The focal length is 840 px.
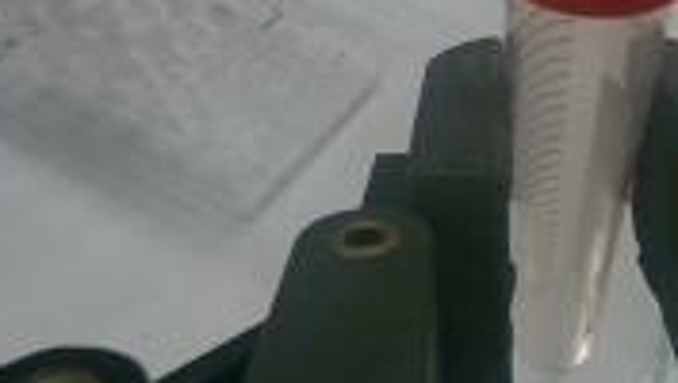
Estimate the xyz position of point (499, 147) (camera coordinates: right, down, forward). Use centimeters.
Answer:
(1.5, -0.4, 7.8)

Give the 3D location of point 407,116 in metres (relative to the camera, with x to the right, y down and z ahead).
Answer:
(0.028, -0.030, 0.330)

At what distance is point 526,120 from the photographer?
3.25 inches

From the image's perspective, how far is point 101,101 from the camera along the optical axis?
1.101 ft

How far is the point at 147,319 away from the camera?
0.962 ft

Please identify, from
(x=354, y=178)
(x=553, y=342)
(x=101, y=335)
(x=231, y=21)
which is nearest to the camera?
(x=553, y=342)

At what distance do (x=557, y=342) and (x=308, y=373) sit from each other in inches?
2.84

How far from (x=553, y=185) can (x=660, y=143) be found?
12 millimetres

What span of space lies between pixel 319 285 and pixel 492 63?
38 millimetres

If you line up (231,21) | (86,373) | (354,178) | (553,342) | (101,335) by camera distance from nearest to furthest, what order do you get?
(86,373), (553,342), (231,21), (101,335), (354,178)

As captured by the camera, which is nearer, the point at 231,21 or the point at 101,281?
the point at 231,21

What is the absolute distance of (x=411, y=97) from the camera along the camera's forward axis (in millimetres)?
336

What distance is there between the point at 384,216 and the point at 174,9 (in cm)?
22.0

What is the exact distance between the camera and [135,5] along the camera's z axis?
0.28 meters

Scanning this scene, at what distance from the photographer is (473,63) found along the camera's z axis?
0.09m

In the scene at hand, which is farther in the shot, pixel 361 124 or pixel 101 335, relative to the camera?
pixel 361 124

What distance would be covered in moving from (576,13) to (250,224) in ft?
0.82

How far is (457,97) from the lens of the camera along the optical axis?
0.09 metres

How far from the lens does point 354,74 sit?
339mm

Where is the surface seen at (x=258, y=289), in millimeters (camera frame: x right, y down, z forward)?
(-25, 32, 294)

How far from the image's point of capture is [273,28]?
1.036 ft

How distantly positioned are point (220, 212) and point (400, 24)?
0.12 metres

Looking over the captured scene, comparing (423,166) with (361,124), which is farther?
(361,124)
